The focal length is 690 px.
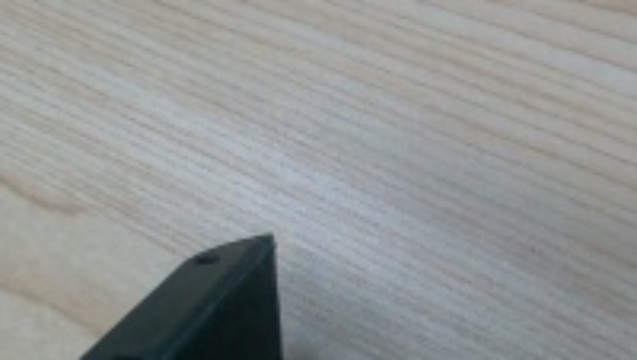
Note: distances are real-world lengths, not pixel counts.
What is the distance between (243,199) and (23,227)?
3.7cm

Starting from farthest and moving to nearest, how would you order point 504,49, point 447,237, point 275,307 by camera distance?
point 504,49 > point 447,237 > point 275,307

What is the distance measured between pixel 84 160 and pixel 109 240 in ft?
0.060

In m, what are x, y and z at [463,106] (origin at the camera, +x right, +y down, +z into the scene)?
(0.027, -0.014, 0.127)

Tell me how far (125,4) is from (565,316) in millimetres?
110

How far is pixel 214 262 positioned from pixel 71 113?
6.7 centimetres

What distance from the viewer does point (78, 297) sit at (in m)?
0.119

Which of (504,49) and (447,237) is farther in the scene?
(504,49)

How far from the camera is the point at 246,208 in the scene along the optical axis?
12.3 centimetres

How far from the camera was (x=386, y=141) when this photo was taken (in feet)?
0.411

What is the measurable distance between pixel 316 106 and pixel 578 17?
55 mm

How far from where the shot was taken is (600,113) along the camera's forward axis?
12.1 cm

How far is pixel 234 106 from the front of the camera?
0.136m

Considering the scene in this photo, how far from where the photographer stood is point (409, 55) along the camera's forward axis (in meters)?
0.136

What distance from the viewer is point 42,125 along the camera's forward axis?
14.1 centimetres

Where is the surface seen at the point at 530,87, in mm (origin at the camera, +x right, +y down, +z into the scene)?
(40, -17, 127)

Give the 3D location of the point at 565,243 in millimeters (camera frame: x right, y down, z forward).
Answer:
(40, 10, 108)

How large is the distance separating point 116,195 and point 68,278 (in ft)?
0.054

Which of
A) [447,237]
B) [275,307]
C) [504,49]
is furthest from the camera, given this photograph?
[504,49]

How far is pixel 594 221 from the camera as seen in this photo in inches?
4.29

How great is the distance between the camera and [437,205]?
0.116m

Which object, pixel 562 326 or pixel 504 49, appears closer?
pixel 562 326

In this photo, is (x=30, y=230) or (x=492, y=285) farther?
(x=30, y=230)
